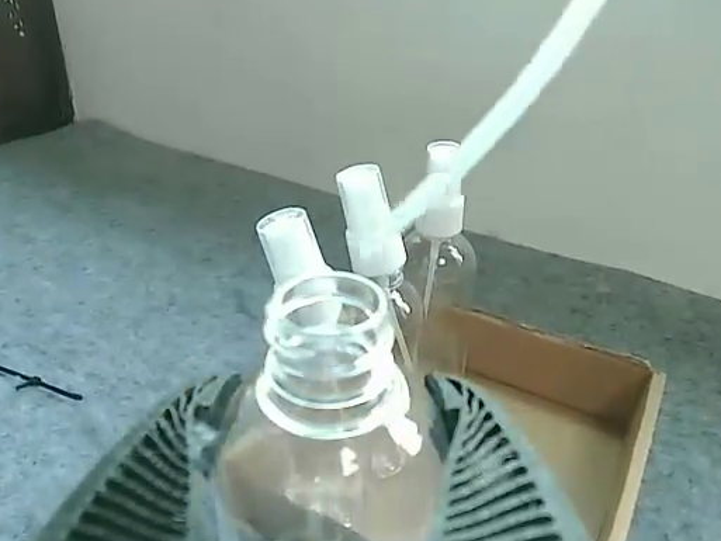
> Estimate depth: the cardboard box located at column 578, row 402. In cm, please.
34.3 cm
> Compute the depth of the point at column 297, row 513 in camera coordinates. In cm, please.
10.3 cm
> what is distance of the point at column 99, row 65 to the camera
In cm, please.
68.0 cm
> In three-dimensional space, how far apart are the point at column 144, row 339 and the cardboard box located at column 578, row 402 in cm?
25.7 cm
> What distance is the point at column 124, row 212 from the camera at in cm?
53.8 cm
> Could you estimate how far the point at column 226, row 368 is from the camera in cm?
36.7 cm
